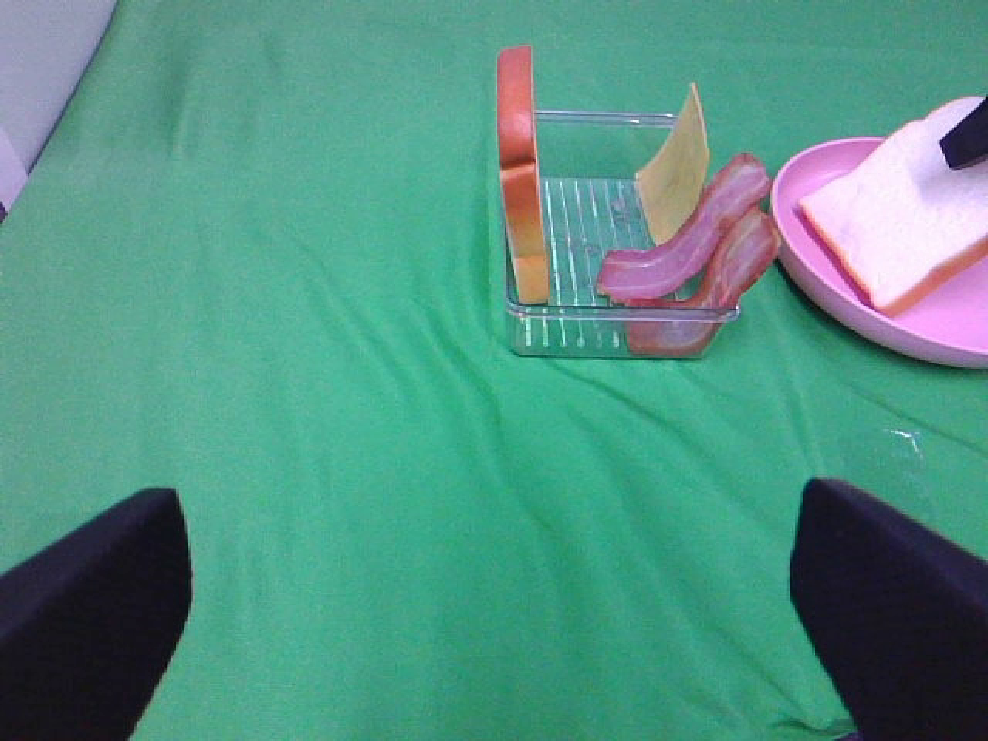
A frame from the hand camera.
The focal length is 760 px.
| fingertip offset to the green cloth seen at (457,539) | 1 cm to the left, 16 cm down, 22 cm forward |
